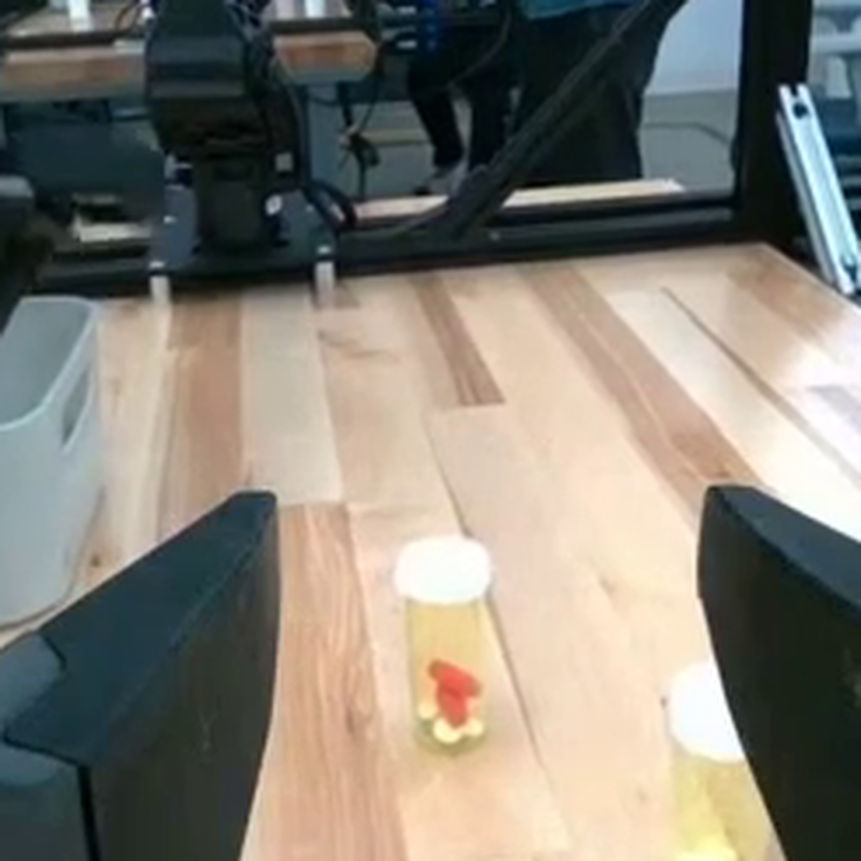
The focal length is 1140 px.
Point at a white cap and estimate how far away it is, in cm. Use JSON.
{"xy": [446, 561], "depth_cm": 32.4}
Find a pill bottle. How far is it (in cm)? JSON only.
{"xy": [719, 852], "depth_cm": 29.1}
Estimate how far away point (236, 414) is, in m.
0.565
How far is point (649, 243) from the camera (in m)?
0.772
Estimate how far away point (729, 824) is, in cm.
28.5
